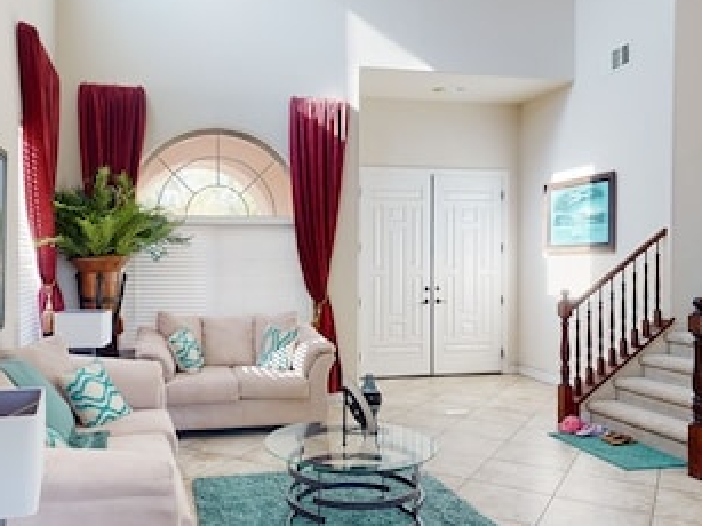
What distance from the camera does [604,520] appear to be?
3.30 meters

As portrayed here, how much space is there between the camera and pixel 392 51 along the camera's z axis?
584 centimetres

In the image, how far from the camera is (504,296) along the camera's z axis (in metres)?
7.22

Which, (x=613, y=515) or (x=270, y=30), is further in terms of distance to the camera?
(x=270, y=30)

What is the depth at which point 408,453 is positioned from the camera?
306 cm

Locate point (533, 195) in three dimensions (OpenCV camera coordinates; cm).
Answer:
(184, -69, 698)

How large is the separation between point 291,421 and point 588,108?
12.7 ft

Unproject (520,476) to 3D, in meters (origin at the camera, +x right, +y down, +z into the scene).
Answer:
(0.96, 1.24, 3.90)

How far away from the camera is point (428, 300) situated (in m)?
7.00

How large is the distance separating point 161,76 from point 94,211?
53.3 inches

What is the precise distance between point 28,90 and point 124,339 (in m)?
2.03

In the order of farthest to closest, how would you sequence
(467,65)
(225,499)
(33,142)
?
(467,65) > (33,142) > (225,499)

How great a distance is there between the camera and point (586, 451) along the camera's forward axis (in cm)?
442

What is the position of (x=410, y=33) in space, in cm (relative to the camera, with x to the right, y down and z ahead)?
(50, -204, 590)

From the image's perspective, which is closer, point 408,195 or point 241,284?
point 241,284

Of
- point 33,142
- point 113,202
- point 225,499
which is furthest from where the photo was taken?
point 113,202

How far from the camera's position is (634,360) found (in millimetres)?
5253

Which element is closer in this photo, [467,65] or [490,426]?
[490,426]

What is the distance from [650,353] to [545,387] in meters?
1.39

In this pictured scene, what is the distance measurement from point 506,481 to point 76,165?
3.98 meters

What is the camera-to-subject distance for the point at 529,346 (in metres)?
7.04

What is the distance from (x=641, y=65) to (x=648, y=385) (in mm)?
2517

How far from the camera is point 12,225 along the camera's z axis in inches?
145
